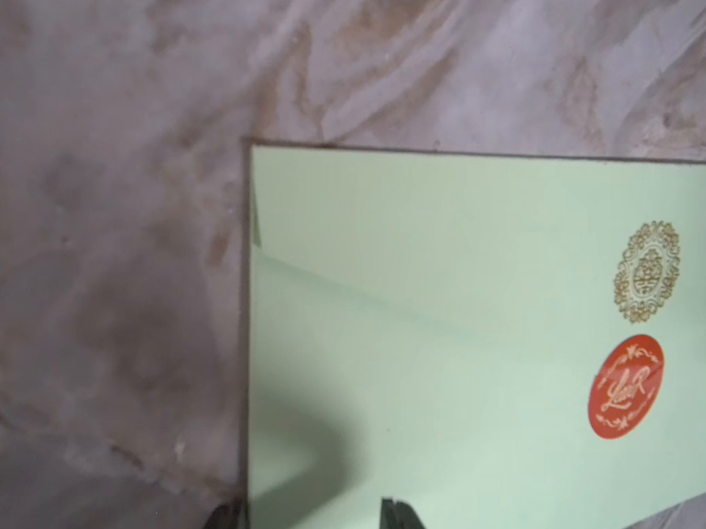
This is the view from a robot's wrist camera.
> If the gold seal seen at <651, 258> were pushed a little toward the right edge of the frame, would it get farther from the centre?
Yes.
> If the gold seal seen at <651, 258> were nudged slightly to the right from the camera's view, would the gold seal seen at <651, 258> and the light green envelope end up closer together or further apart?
Further apart.
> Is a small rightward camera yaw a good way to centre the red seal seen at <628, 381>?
Yes.
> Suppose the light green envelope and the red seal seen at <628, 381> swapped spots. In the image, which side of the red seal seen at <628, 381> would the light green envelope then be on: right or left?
Right.
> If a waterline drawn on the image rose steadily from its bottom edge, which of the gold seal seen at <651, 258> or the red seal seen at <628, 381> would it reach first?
The red seal.
